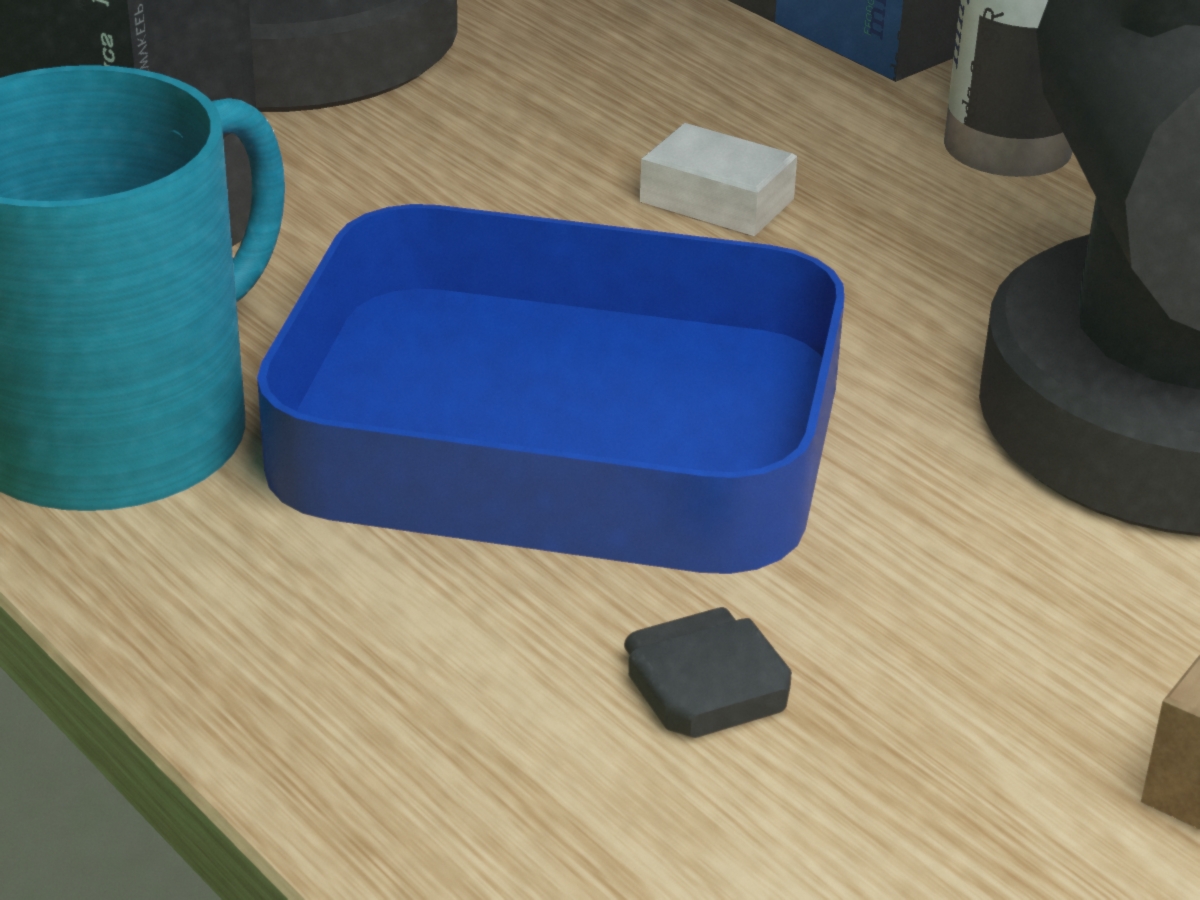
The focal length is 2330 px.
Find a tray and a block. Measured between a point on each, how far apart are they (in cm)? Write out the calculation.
Tray: pixel (556, 380), depth ≈ 70.8 cm
Block: pixel (718, 179), depth ≈ 78.0 cm
Difference across the image ≈ 8.7 cm
Depth difference = 78.0 − 70.8 = 7.2 cm
Distance = √(difference across the image² + depth difference²) = √(8.7² + 7.2²) = 11.3 cm
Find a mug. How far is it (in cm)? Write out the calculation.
Position in the image: (123, 283)
Opposite edges: (142, 70), (142, 504)
Span in pixels = 504 − 70 = 434 px
True span ≈ 12.3 cm
Depth = focal length × true span / span in pixels = 2330 × 12.3 / 434 = 66.0 cm
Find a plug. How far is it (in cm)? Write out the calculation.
Position in the image: (707, 672)
Opposite edges: (640, 692), (776, 651)
Span in pixels = √((776 − 640)² + (692 − 651)²) = 142 px
True span ≈ 3.7 cm
Depth = focal length × true span / span in pixels = 2330 × 3.7 / 142 = 60.7 cm
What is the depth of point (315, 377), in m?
0.706
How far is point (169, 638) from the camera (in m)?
0.611
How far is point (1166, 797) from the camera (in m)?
0.561
